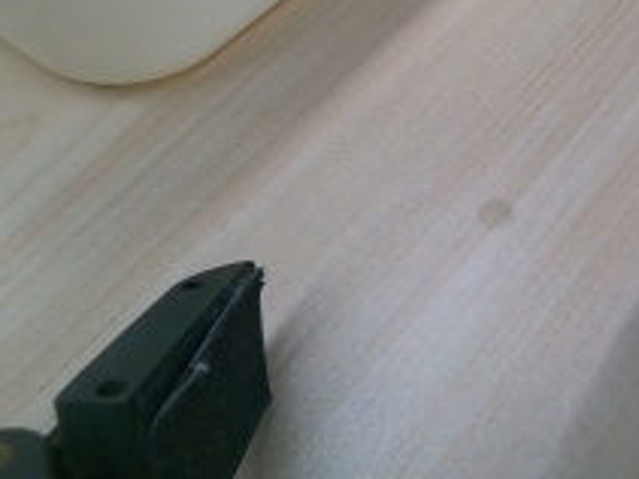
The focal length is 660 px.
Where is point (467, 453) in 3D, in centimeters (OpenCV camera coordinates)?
(2.2, 3.2, 9.6)

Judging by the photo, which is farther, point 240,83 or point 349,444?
point 240,83

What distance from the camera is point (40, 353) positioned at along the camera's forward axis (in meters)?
0.116

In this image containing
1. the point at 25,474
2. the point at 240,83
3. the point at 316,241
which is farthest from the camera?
the point at 240,83

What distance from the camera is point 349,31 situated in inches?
5.74

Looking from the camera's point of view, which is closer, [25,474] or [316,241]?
[25,474]

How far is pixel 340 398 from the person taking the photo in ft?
0.341

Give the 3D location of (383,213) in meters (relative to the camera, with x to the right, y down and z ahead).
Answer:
(0.012, -0.005, 0.121)

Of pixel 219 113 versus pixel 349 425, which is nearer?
pixel 349 425

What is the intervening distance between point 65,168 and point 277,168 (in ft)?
0.133

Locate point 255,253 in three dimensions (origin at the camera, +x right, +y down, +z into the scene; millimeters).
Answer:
(-11, 2, 120)

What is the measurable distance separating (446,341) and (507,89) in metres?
0.057

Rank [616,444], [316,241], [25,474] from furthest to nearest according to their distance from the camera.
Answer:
[316,241] → [616,444] → [25,474]

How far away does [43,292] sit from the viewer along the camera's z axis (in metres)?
0.122

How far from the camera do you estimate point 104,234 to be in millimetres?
126

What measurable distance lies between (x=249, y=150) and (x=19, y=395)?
5.7 cm

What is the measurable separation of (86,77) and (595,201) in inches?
4.04

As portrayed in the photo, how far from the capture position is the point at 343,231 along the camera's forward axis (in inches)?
4.71

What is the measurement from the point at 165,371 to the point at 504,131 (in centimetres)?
8.6

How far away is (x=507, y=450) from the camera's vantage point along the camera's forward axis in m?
0.096

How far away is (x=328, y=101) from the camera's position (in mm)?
136

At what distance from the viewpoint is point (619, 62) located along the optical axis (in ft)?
0.435

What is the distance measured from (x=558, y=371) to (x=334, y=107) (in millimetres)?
68
